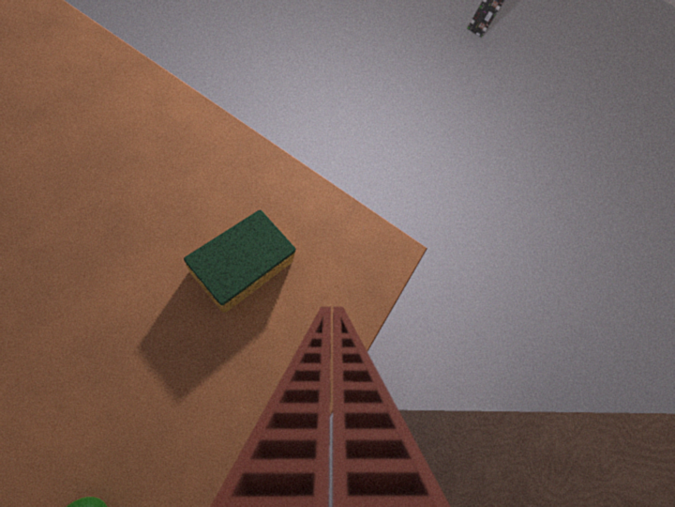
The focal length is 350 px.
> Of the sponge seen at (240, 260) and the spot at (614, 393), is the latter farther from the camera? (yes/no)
yes
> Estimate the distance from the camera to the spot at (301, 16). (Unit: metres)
1.95
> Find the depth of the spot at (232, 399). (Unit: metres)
0.31
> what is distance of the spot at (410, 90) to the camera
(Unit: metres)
1.90
